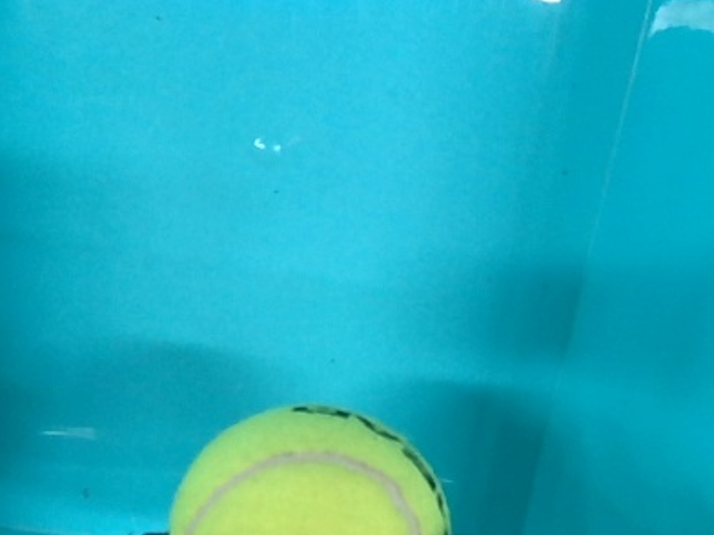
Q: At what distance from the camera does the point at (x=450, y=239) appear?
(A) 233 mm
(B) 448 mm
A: (A) 233 mm
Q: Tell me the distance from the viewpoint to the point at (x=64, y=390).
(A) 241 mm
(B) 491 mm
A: (A) 241 mm
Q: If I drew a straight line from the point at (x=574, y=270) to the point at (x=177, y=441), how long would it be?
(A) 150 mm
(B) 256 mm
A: (A) 150 mm
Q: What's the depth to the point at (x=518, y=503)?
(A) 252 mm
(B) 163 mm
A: (A) 252 mm
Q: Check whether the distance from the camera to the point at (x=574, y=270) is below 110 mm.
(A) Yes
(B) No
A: (B) No
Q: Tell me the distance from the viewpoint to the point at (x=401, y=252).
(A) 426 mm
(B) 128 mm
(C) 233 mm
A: (C) 233 mm
